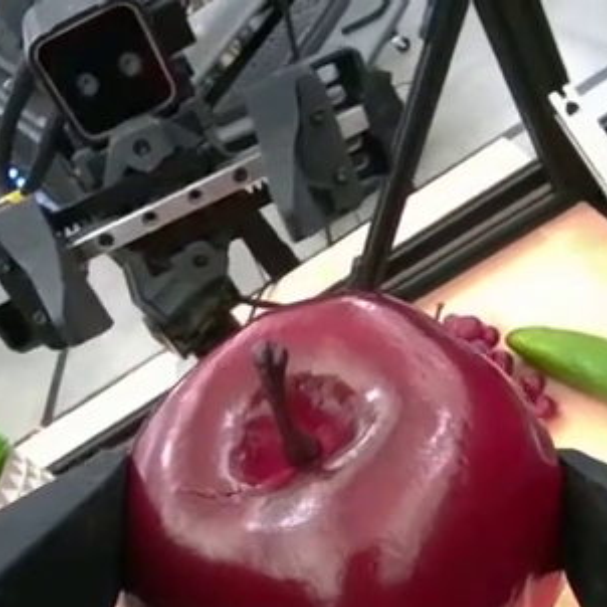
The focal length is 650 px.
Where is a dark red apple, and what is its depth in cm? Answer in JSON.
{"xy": [346, 479], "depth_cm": 8.5}
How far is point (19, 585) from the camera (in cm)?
6.7
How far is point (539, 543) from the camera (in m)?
0.091
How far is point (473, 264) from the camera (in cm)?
59.9
